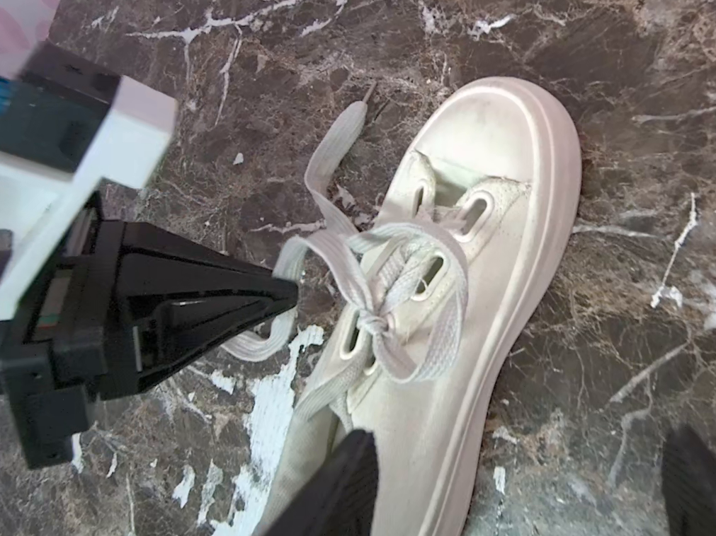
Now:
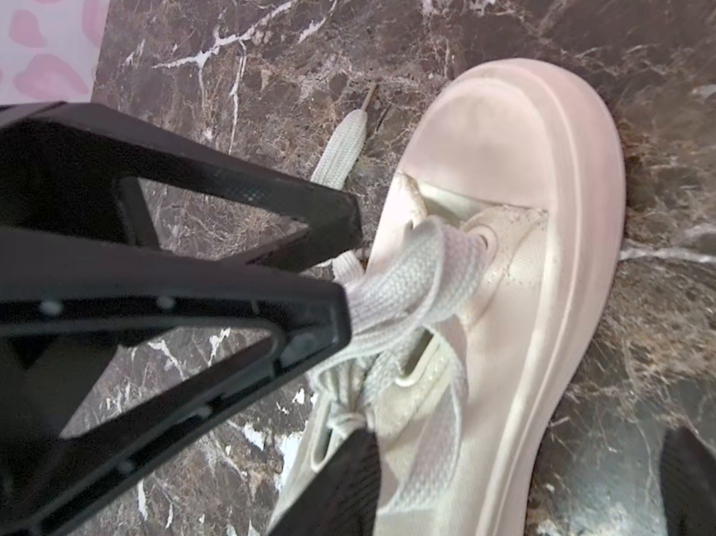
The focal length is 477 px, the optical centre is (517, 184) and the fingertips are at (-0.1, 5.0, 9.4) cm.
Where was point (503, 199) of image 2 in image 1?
[500, 174]
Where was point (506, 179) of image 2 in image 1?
[503, 161]
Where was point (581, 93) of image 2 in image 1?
[557, 109]
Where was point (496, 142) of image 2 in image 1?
[498, 133]
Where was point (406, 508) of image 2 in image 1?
[421, 379]
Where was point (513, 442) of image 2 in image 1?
[489, 351]
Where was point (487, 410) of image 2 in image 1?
[476, 323]
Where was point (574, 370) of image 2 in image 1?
[533, 309]
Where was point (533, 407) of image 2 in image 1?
[505, 329]
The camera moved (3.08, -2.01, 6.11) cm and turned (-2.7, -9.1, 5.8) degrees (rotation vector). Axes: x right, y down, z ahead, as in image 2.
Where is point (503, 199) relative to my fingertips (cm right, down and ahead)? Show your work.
In image 1: (500, 174)
Lens distortion: small
Corrected for the turn = (500, 174) rotated by (2.7, 9.1, -5.8) degrees = (574, 149)
Disparity in x = 574 - 503 = 71 px
Pixels from centre = 574 - 517 = 57 px
Depth = (focal length * move right - pixels from centre * move ahead) / disparity = (477 * 3.08 - 57 * 6.11) / 71 = (1469.16 - 348.27) / 71 = 1120.89 / 71 = 15.8 cm
Right of the camera = (x - centre x) * depth / focal length = (503 - 517) * 15.8 / 477 = -0.5 cm
Down from the camera = (y - centre y) * depth / focal length = (199 - 184) * 15.8 / 477 = 0.5 cm
From the fingertips = (right, down, depth) - fingertips = (-0.5, 0.5, 15.8) - (-0.1, 5.0, 9.4) = (-0.4, -4.5, 6.4) cm
Between the fingers? no
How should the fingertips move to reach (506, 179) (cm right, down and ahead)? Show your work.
In image 1: (503, 161)
Lens distortion: small
Corrected for the turn = (503, 161) rotated by (2.7, 9.1, -5.8) degrees = (576, 136)
Disparity in x = 576 - 506 = 70 px
Pixels from centre = 576 - 517 = 59 px
Depth = (focal length * move right - pixels from centre * move ahead) / disparity = (477 * 3.08 - 59 * 6.11) / 70 = (1469.16 - 360.49) / 70 = 1108.67 / 70 = 15.8 cm
Right of the camera = (x - centre x) * depth / focal length = (506 - 517) * 15.8 / 477 = -0.4 cm
Down from the camera = (y - centre y) * depth / focal length = (179 - 184) * 15.8 / 477 = -0.2 cm
From the fingertips = (right, down, depth) - fingertips = (-0.4, -0.2, 15.8) - (-0.1, 5.0, 9.4) = (-0.3, -5.2, 6.4) cm
Between the fingers? no
